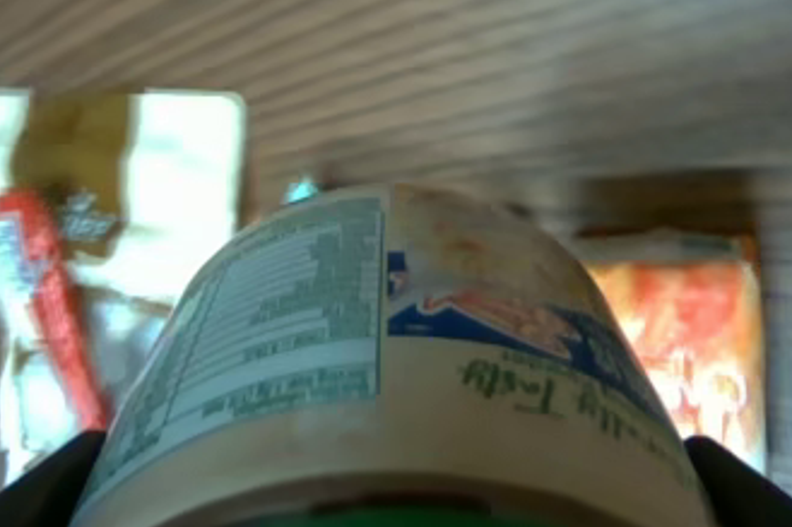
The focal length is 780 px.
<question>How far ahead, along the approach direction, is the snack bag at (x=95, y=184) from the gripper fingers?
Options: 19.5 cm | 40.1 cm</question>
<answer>19.5 cm</answer>
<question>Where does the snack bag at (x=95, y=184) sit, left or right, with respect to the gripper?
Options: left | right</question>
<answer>left</answer>
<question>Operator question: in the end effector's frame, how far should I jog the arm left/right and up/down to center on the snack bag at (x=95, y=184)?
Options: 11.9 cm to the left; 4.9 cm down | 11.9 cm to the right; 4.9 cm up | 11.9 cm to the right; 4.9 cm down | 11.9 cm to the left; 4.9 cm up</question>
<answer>11.9 cm to the left; 4.9 cm down</answer>
